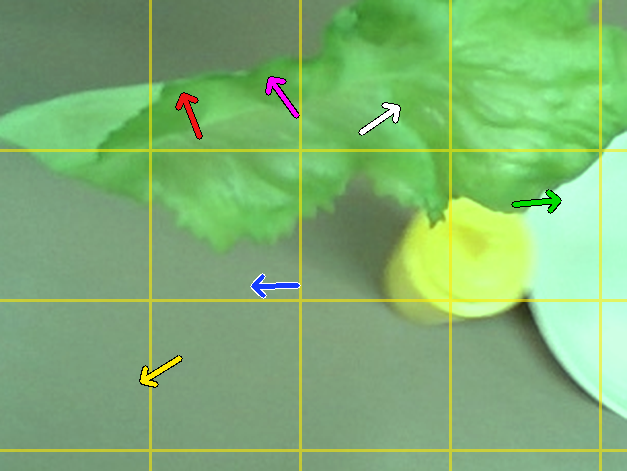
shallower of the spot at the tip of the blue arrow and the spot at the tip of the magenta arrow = the spot at the tip of the magenta arrow
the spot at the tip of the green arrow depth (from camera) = 41.3 cm
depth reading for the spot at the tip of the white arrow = 16.9 cm
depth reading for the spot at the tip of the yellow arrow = 41.3 cm
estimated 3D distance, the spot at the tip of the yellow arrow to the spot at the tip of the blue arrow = 7.2 cm
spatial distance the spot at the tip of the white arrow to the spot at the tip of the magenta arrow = 2.8 cm
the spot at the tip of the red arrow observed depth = 15.8 cm
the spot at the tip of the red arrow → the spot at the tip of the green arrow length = 29.9 cm
